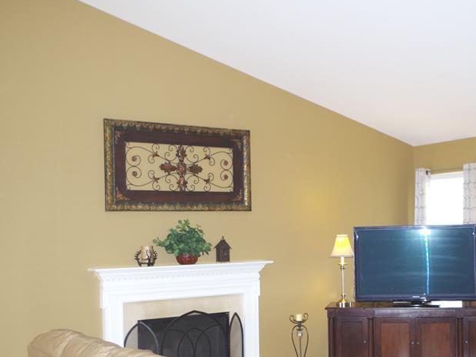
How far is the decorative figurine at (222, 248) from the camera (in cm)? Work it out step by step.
Edge pixels: (223, 236), (225, 262)
Real size ≈ 24.4 cm
Size in the image = √((225 - 223)² + (262 - 236)²) = 26 px
Focal length ≈ 630 px
Distance = focal length · real size / size in the image = 630 · 24.4 / 26 = 591.2 cm
